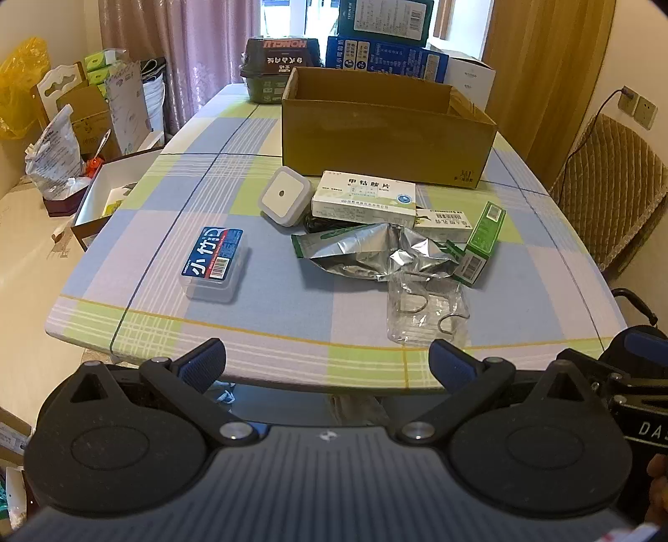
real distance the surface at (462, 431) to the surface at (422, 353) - 25.9 centimeters.
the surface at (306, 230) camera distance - 39.9 centimeters.
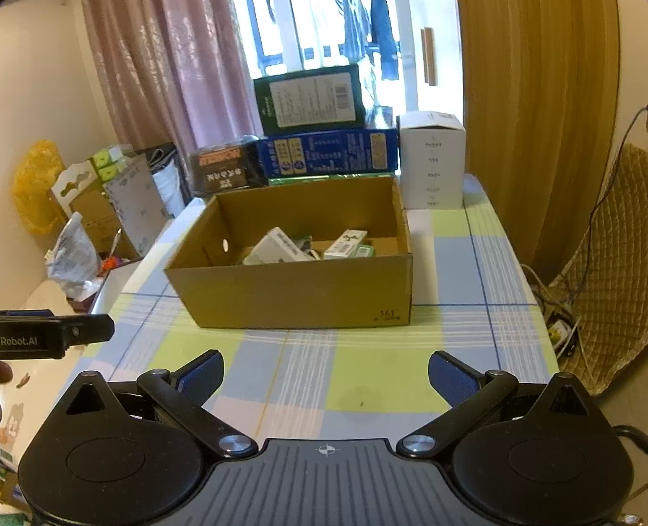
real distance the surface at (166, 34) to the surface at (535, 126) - 178.0 centimeters.
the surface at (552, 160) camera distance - 68.3 centimeters.
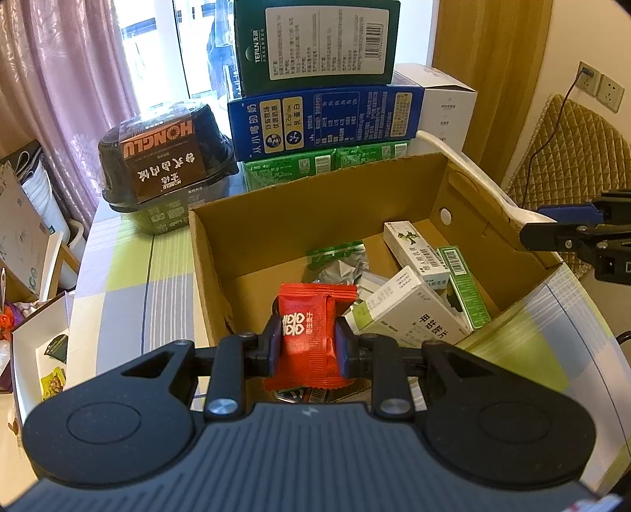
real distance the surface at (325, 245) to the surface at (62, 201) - 157.3 centimeters.
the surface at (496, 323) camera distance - 23.3 centimeters.
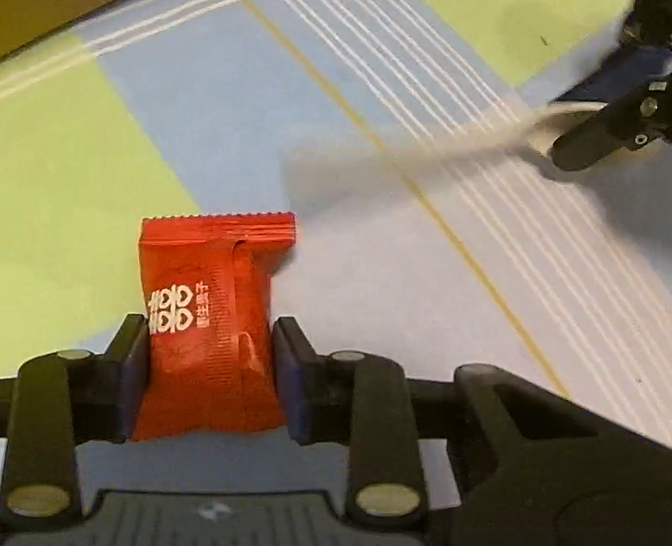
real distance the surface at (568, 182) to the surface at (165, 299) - 18.2 centimeters.
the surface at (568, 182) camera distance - 25.0 centimeters.
